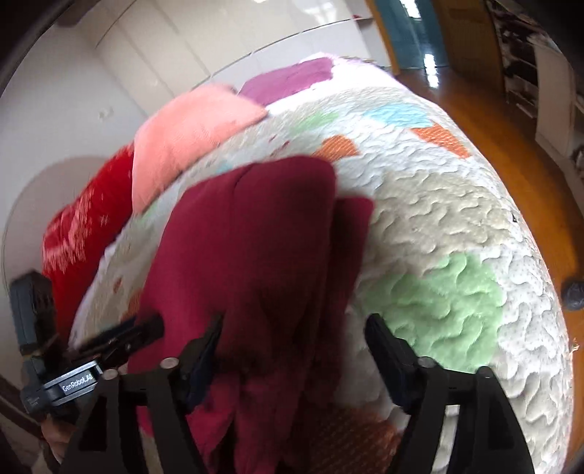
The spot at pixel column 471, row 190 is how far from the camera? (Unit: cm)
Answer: about 14.1 cm
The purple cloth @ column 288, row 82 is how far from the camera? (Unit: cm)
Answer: about 51.5 cm
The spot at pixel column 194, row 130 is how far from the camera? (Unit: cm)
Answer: about 41.5 cm
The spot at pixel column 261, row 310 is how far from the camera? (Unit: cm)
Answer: about 12.4 cm
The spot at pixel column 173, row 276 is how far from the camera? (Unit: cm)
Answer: about 16.2 cm
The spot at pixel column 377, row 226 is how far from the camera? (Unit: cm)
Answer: about 16.5 cm
